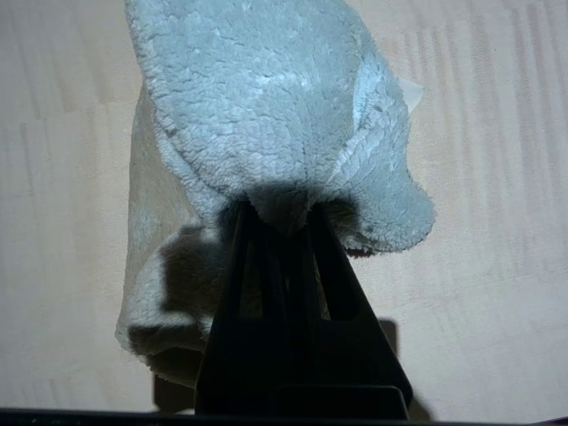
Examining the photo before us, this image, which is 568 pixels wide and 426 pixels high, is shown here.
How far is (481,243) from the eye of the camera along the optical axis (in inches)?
7.87

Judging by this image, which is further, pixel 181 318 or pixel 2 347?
pixel 2 347

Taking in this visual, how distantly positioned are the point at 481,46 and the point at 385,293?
13.5cm

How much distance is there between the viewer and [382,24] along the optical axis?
0.666 ft

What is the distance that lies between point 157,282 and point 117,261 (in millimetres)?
64

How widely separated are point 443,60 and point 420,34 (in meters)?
0.018

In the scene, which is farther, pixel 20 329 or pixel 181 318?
pixel 20 329

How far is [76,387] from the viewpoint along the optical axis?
0.178 metres

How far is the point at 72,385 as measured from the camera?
0.178 meters

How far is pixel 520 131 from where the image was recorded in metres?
0.206

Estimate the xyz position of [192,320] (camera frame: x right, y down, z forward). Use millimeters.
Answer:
(-33, 39, 135)

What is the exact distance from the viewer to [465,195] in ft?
0.660

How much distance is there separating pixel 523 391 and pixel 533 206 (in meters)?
0.091

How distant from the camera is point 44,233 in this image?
0.182 metres

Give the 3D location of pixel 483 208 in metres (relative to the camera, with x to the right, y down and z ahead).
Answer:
(0.099, -0.002, 0.201)

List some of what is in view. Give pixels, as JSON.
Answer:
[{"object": "cloth", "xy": [276, 112]}]

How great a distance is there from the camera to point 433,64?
20.4 cm
